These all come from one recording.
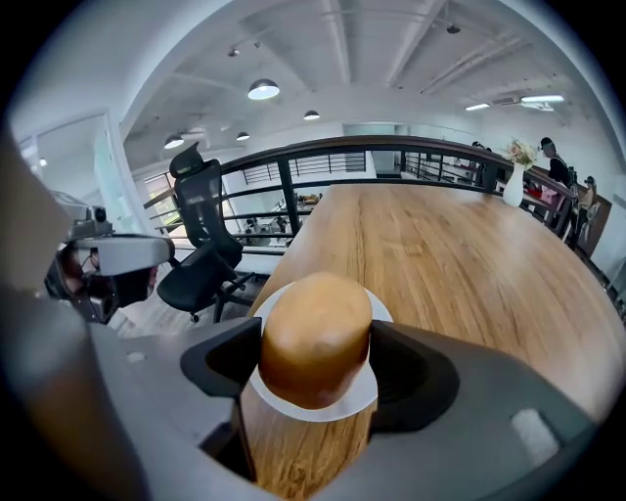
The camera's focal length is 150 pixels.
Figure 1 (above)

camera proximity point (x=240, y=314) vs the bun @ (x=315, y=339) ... The bun @ (x=315, y=339)
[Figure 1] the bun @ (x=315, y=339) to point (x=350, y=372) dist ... 3.1 centimetres
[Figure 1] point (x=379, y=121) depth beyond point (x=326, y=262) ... 424.6 centimetres
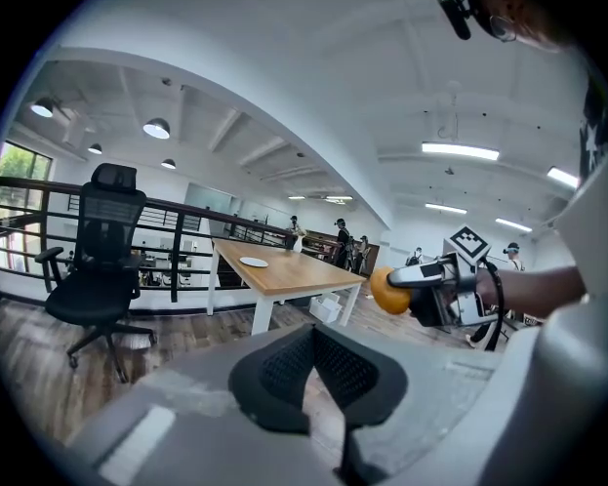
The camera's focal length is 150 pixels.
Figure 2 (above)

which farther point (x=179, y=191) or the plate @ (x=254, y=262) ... Point (x=179, y=191)
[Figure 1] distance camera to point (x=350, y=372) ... 6.7 centimetres
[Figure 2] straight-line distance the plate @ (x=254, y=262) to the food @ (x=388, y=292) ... 71.1 centimetres
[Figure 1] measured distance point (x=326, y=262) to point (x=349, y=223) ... 14.5 centimetres
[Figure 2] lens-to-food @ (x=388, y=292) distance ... 19.4 centimetres
